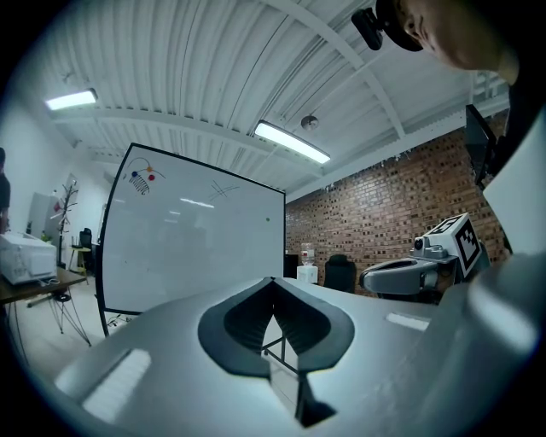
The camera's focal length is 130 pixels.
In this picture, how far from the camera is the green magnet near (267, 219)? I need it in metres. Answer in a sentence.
Relative to the camera, the green magnet near (267, 219) sits at a depth of 1.00 m.

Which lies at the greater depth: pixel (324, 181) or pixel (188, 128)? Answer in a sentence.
In terms of distance to the camera, between pixel (324, 181) and pixel (188, 128) the larger belongs to pixel (324, 181).

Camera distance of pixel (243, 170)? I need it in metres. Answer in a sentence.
Pixel (243, 170) is at a depth of 2.85 m.

